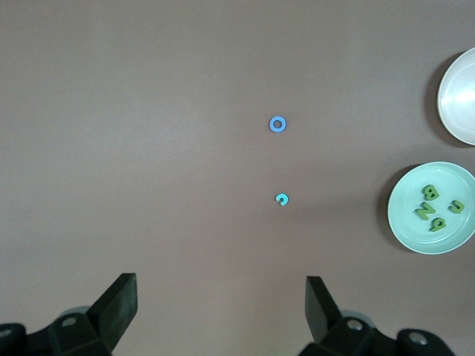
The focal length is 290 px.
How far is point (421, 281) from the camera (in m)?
0.64
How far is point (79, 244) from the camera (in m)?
0.64
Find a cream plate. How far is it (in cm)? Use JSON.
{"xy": [459, 96], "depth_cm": 58.5}
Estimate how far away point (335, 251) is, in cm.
63.7
